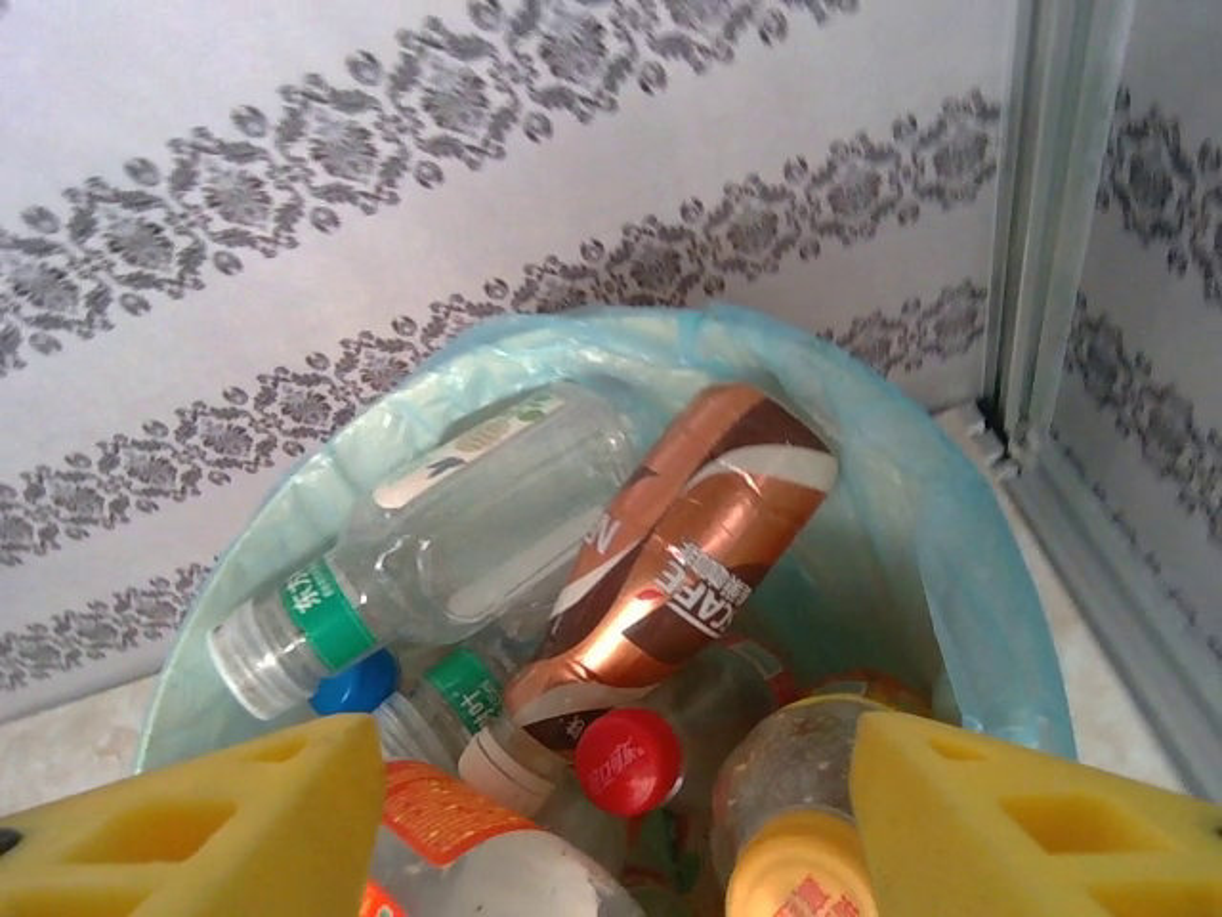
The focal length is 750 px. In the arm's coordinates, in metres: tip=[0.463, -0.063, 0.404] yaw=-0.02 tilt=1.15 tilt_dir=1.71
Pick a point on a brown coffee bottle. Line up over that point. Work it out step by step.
Brown coffee bottle: pixel (688, 554)
Going straight down, the gripper lands at: (733, 860)
Error right in the image: about -0.014 m
Error up in the image: about 0.098 m
Image right, in the arm's axes = (cos(yaw), sin(yaw)) = (cos(-0.02), sin(-0.02)) = (1.000, -0.020)
Image up, in the arm's axes = (-sin(yaw), cos(yaw)) = (0.020, 1.000)
Move = error right * image right + error up * image up = -0.014 * (1.000, -0.020) + 0.098 * (0.020, 1.000) = (-0.012, 0.098) m
New position = tip + move = (0.463, -0.063) + (-0.012, 0.098) = (0.451, 0.035) m
Distance to move = sqrt((-0.012)^2 + 0.098^2) = 0.099 m
Lined up before the move (within 0.02 m)? 0.099 >= 0.02, so no
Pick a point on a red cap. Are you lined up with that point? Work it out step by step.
Red cap: pixel (629, 763)
Going straight down, the gripper lands at: (733, 860)
Error right in the image: about -0.037 m
Error up in the image: about 0.037 m
Image right, in the arm's axes = (cos(yaw), sin(yaw)) = (cos(-0.02), sin(-0.02)) = (1.000, -0.020)
Image up, in the arm's axes = (-sin(yaw), cos(yaw)) = (0.020, 1.000)
Move = error right * image right + error up * image up = -0.037 * (1.000, -0.020) + 0.037 * (0.020, 1.000) = (-0.036, 0.038) m
New position = tip + move = (0.463, -0.063) + (-0.036, 0.038) = (0.427, -0.025) m
Distance to move = sqrt((-0.036)^2 + 0.038^2) = 0.052 m
Lined up (within 0.02 m)? 0.052 >= 0.02, so no
